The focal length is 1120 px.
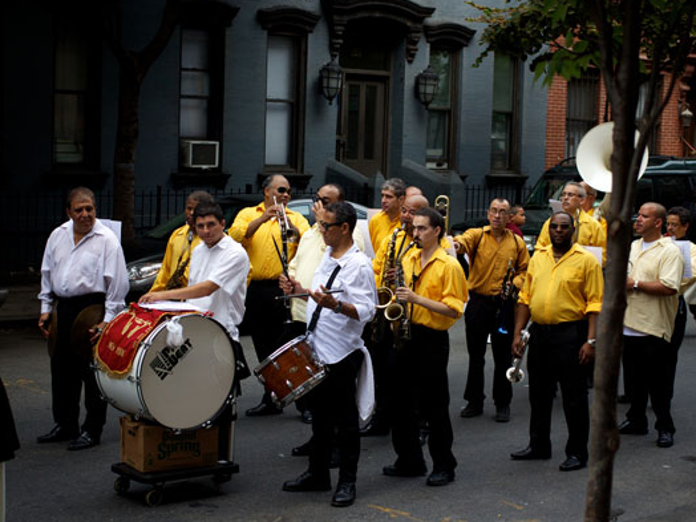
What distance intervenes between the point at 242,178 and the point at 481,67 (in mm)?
6405

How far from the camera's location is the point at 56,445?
853 cm

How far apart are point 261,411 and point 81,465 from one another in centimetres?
210

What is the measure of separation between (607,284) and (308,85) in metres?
17.2

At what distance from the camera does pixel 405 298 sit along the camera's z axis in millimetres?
7420

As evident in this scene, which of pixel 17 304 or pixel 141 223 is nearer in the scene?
pixel 17 304

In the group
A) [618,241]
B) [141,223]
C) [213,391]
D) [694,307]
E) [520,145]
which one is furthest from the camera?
[520,145]

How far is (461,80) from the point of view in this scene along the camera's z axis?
23.9 metres

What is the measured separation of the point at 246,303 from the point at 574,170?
10.9 m

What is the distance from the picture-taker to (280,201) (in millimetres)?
9489

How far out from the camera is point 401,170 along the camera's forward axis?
899 inches

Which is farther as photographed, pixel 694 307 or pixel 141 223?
pixel 141 223

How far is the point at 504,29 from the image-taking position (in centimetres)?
2062

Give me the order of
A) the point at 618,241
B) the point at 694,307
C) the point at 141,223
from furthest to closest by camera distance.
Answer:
the point at 141,223 → the point at 694,307 → the point at 618,241

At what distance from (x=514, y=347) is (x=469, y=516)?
178cm

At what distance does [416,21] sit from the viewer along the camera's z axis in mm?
22666

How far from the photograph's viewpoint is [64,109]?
62.7 ft

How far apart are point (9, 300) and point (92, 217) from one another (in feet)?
24.6

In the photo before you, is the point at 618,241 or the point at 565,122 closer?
the point at 618,241

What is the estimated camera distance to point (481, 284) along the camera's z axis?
9956 millimetres

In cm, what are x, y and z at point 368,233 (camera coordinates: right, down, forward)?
(18, -24, 959)

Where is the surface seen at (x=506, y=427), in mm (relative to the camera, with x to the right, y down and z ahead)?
(1365, 1428, 9610)

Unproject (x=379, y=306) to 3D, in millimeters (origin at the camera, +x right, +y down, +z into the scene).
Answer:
(217, 313, 7748)
